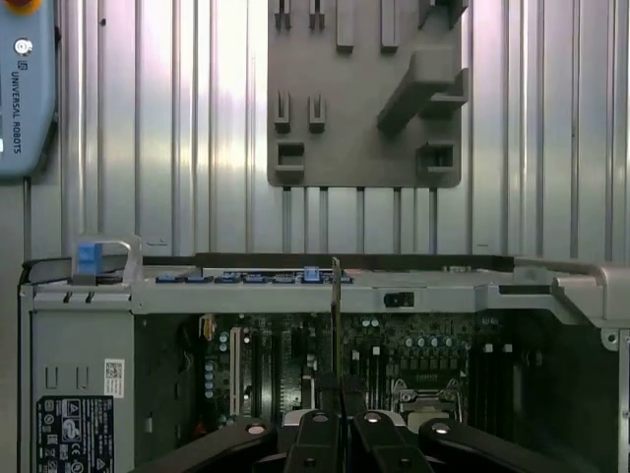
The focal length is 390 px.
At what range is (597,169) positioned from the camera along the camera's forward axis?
428 millimetres

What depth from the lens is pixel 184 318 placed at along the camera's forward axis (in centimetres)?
36.0

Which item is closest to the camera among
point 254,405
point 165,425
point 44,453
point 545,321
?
point 44,453

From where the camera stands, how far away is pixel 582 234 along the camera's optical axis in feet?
1.401

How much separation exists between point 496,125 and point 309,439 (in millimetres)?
423

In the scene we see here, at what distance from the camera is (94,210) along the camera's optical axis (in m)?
0.415

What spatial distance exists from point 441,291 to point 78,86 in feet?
1.383

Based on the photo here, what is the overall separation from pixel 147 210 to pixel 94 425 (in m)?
0.228

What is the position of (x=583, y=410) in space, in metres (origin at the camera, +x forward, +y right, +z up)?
(0.298, 0.208, -0.130)

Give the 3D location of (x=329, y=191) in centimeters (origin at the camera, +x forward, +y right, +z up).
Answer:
(42.0, 1.7, 5.4)

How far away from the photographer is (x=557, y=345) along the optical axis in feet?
1.095

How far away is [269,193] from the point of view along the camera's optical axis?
1.378ft

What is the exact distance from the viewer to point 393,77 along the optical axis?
0.413 m

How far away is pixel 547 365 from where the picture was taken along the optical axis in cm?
35.0

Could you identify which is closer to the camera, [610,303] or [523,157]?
[610,303]

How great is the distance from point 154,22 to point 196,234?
0.763 feet

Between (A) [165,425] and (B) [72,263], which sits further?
(A) [165,425]

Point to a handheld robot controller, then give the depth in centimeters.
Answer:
[25,89], 38.0 centimeters
